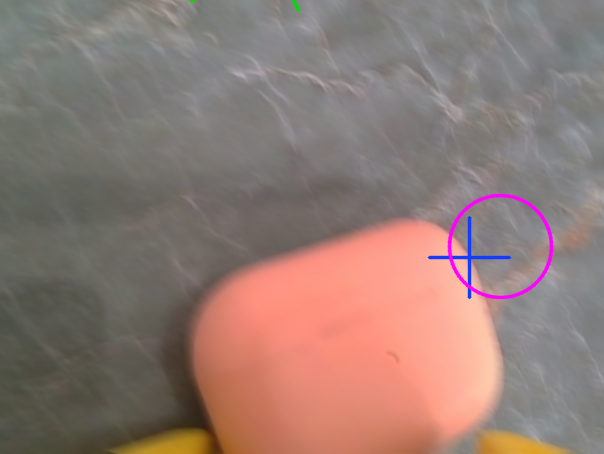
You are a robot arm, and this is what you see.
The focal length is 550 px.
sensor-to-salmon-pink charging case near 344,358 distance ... 90 mm
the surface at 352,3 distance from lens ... 132 mm
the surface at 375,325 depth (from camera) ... 94 mm
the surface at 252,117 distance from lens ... 115 mm
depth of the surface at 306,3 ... 126 mm
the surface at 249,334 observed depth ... 85 mm
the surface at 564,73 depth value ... 166 mm
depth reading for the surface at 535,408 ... 135 mm
